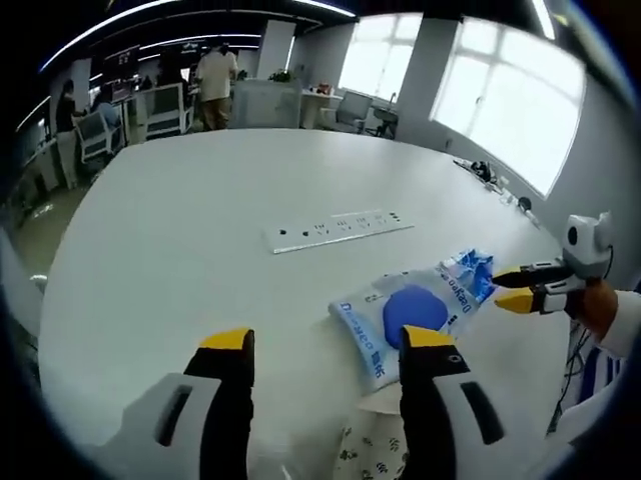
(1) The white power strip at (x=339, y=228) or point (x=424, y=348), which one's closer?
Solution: That would be point (x=424, y=348).
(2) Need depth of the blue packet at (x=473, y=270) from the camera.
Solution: Somewhere near 274 millimetres.
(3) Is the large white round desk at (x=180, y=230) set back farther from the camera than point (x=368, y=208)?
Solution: No.
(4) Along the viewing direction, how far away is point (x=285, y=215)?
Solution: About 340 millimetres.
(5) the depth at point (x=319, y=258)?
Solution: Roughly 288 millimetres from the viewpoint.
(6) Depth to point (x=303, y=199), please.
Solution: About 385 millimetres from the camera.
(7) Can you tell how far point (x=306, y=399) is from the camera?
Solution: About 153 millimetres.
